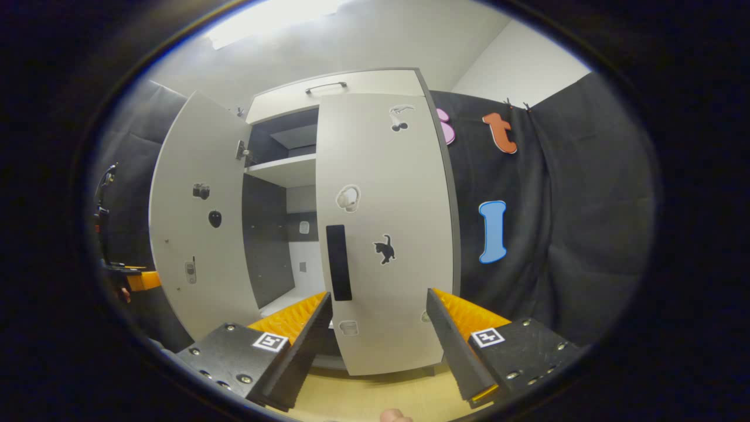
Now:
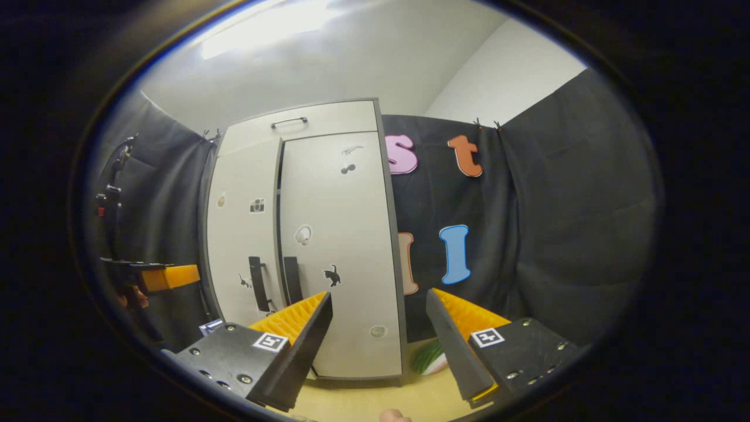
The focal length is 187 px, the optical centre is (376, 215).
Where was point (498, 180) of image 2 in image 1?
[532, 159]
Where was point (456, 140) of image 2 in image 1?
[490, 117]
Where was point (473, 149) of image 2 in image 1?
[507, 126]
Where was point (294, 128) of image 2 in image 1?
[333, 93]
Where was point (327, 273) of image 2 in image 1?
[378, 246]
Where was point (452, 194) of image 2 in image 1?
[490, 170]
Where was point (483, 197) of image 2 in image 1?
[518, 175]
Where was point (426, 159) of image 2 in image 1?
[463, 133]
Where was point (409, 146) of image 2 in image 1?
[445, 120]
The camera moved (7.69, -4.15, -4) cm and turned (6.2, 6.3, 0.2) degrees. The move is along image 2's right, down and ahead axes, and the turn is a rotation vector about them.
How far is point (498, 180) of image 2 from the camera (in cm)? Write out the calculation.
In image 1: (532, 159)
Lens distortion: too large to triangulate
Depth by eye ~ 88.5 cm
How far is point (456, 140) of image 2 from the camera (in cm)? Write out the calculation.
In image 1: (490, 117)
Lens distortion: too large to triangulate
Depth by eye ~ 94.2 cm
